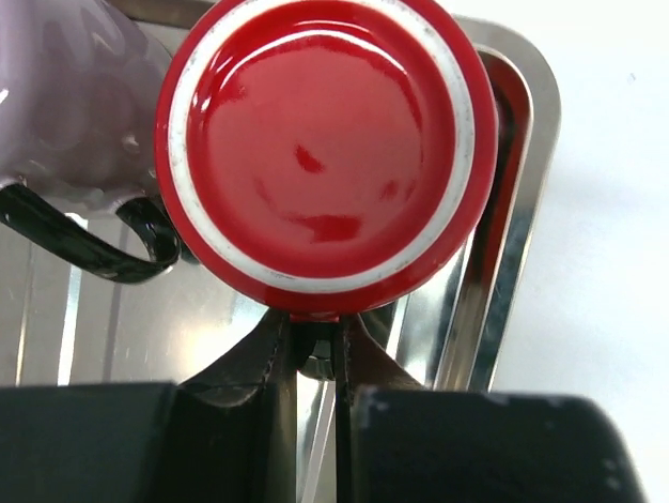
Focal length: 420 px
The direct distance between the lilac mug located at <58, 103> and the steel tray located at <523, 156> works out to 164 millimeters.
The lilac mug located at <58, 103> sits 122 millimeters from the camera.
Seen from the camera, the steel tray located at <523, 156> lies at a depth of 172 millimeters.
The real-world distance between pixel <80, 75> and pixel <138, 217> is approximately 56 millimeters.
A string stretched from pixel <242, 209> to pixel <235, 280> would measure 19 millimeters.
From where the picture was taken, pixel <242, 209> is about 111 millimeters away.
